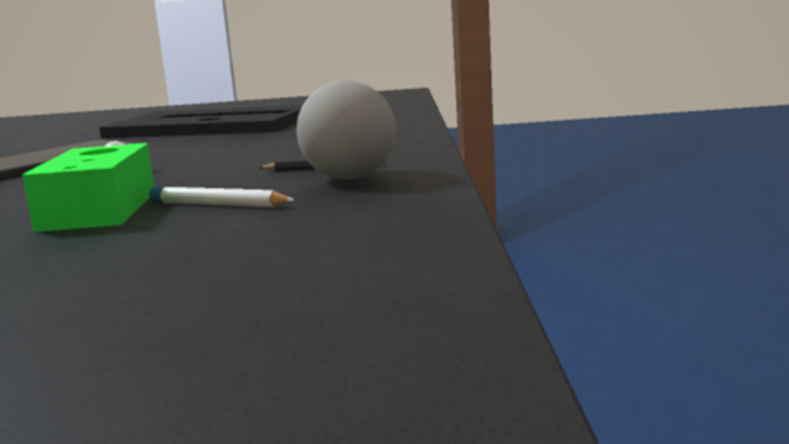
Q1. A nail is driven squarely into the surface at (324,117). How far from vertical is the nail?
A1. 66°

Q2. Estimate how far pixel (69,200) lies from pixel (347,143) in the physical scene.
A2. 0.168 m

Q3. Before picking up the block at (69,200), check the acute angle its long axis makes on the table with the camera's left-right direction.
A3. 86°

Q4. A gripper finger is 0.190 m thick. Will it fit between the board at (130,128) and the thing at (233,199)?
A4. yes

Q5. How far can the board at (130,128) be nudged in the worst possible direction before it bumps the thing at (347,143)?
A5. 0.232 m

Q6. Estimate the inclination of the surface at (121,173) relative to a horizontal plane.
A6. 90°

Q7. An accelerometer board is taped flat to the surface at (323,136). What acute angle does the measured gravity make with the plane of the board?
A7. 3°

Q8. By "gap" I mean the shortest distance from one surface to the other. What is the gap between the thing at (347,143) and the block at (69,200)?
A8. 0.102 m

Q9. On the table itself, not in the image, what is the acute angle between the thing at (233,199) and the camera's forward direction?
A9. 65°

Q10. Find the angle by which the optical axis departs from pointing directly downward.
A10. 75°

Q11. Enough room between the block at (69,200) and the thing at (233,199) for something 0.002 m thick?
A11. yes

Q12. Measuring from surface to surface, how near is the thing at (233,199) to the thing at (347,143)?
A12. 0.047 m

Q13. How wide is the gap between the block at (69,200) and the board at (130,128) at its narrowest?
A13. 0.252 m

